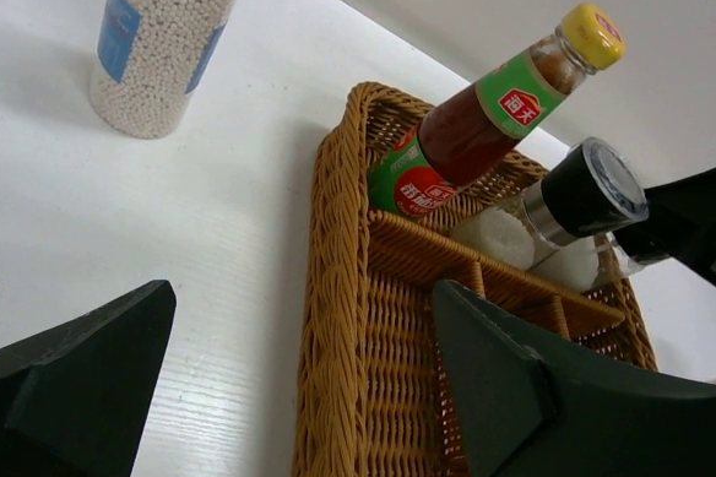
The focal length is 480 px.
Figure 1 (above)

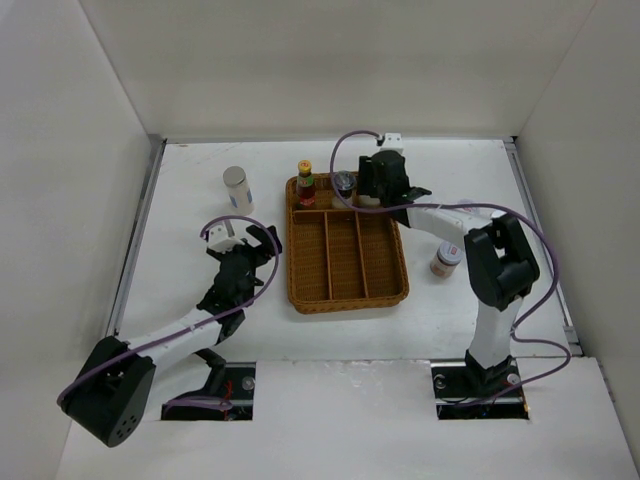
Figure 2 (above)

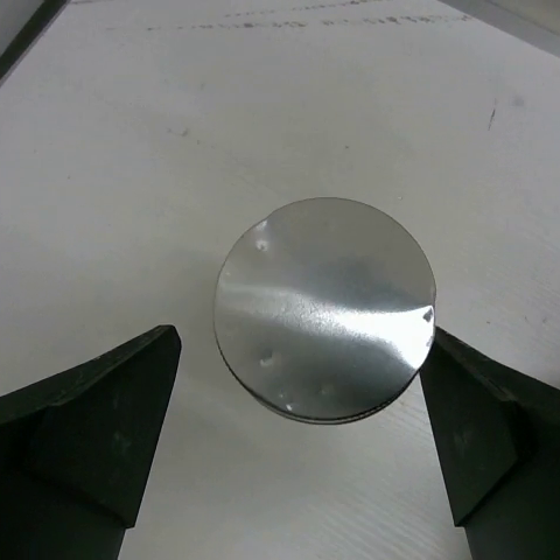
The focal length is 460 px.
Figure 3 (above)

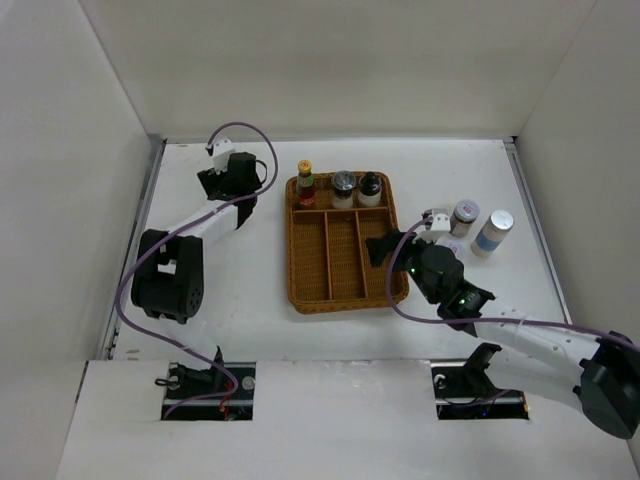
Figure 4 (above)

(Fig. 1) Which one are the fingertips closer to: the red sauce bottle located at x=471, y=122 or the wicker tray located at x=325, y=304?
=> wicker tray
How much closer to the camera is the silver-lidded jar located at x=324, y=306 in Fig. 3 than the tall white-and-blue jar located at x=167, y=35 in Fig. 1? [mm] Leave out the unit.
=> 118
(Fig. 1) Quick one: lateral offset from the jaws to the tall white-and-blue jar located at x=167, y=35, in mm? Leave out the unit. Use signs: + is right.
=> -69
